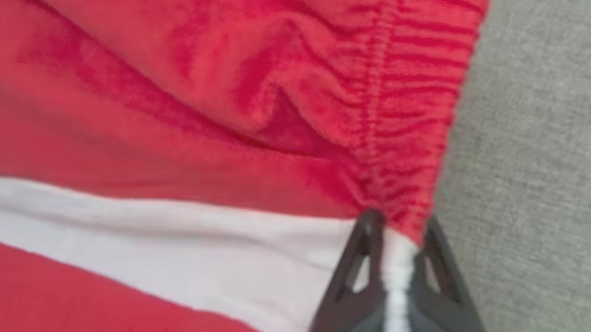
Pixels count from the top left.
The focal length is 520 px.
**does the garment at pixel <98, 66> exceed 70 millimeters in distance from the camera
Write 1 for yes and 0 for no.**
1

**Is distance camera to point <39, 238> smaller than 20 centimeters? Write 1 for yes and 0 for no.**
1

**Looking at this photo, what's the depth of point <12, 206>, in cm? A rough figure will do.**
Maybe 14 centimeters.

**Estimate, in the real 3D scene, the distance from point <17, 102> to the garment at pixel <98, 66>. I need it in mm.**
Close to 20 millimeters.

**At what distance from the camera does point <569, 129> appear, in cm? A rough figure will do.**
I'd estimate 12 centimeters.

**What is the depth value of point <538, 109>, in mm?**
Somewhere near 129 millimeters.

